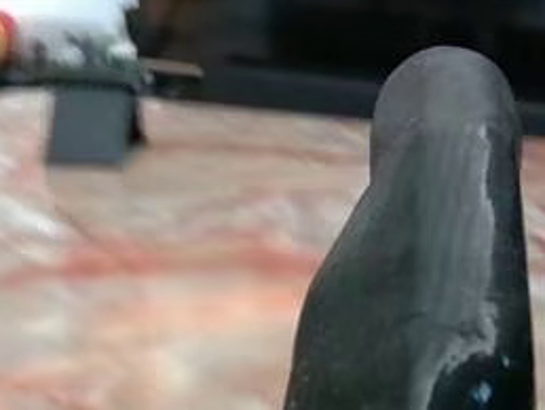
Q1. How far does the point at x=489, y=208 lie from the point of view of this shot, in centimeters?
A1. 6.9 cm

Q2. How far would I have to move to get from the point at x=486, y=214 to the point at x=148, y=163 in a straight line, in centimeters?
A2. 68.7 cm

Q3. I need to know which of the point at x=26, y=318 and the point at x=94, y=402 is farther from the camera.
A3. The point at x=26, y=318

Q4. What's the z-distance of the point at x=486, y=214 from the camera, in centimeters?
A4. 6.8 cm

Q5. Can you estimate how far the point at x=26, y=318 is from the point at x=239, y=269, in centimeters?
A5. 12.2 cm

